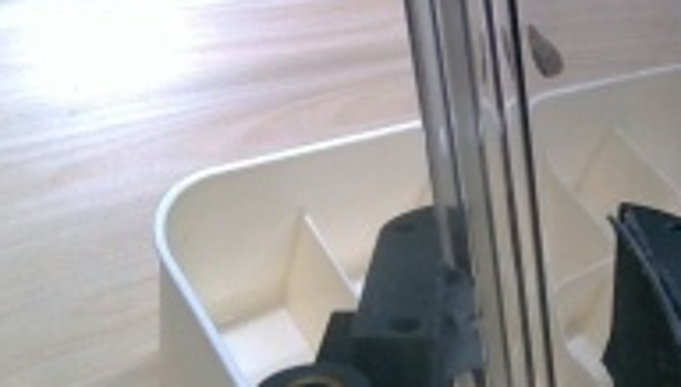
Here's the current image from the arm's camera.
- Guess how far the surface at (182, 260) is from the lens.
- About 9.8 in.
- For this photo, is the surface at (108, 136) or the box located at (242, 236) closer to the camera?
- The box located at (242, 236).
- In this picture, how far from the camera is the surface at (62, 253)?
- About 11.7 in.
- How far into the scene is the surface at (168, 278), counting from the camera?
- About 8.4 in.
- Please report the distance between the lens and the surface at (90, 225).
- About 12.2 in.
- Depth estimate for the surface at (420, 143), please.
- About 11.0 in.
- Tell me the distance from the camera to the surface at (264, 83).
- About 15.4 in.
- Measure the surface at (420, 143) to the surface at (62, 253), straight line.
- About 5.4 in.
